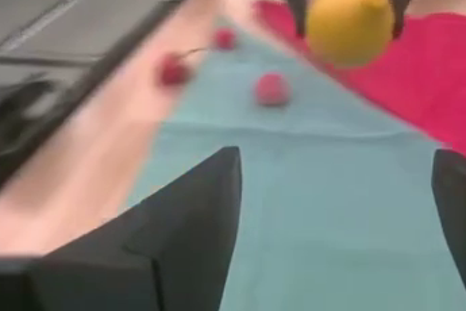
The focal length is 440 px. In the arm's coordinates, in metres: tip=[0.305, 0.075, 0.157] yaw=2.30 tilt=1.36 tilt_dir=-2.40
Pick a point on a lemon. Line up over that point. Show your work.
Lemon: pixel (350, 20)
Where the gripper would land: below the image
Gap right in the image ≈ 0.013 m
Gap up in the image ≈ 0.113 m
Image right, in the arm's axes = (cos(yaw), sin(yaw)) = (cos(2.30), sin(2.30)) = (-0.666, 0.746)
Image up, in the arm's axes = (-sin(yaw), cos(yaw)) = (-0.746, -0.666)
Move = gap right × image right + gap up × image up = 0.013 × (-0.666, 0.746) + 0.113 × (-0.746, -0.666) = (-0.093, -0.066) m
New position = tip + move = (0.305, 0.075) + (-0.093, -0.066) = (0.212, 0.009) m
Length of the move = √((-0.093)² + (-0.066)²) = 0.114 m
Lined up already (within 0.02 m)? 0.114 ≥ 0.02, so no
